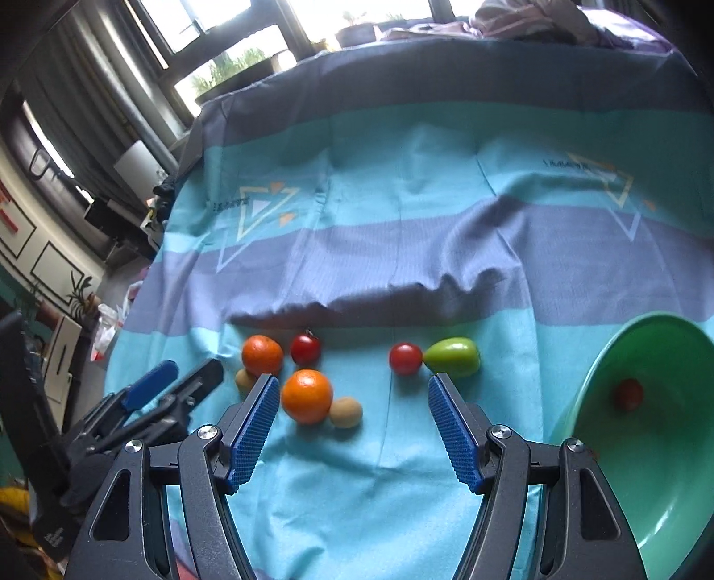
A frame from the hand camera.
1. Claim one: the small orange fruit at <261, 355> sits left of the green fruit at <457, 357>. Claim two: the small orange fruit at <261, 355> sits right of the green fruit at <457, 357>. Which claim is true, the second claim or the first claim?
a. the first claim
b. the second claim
a. the first claim
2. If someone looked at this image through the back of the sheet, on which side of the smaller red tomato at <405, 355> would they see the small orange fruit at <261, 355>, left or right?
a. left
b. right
b. right
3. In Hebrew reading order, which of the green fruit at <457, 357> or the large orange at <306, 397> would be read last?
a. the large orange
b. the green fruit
a. the large orange
